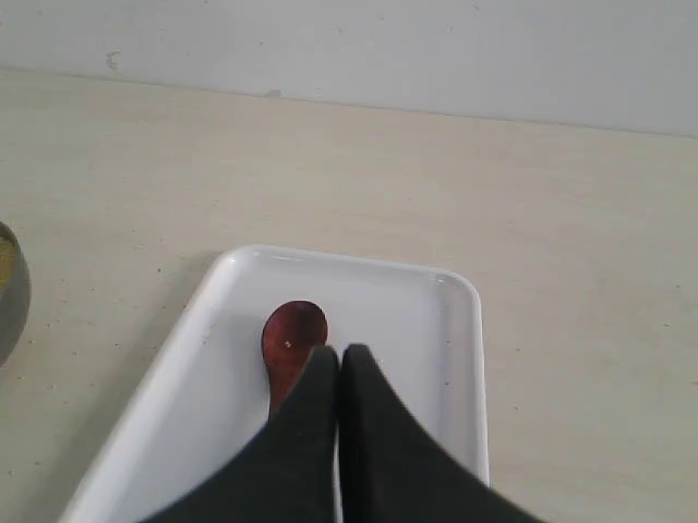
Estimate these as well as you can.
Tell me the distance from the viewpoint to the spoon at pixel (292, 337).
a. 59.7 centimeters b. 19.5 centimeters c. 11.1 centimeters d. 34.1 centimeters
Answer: d. 34.1 centimeters
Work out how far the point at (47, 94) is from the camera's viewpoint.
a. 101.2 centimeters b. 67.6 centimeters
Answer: b. 67.6 centimeters
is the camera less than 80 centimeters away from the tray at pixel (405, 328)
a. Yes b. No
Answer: a. Yes
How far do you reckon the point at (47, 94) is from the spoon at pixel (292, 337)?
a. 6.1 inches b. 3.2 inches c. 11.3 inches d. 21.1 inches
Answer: d. 21.1 inches
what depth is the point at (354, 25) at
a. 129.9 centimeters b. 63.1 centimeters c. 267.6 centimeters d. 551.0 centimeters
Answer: b. 63.1 centimeters
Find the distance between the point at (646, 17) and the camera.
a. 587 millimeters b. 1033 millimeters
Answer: a. 587 millimeters
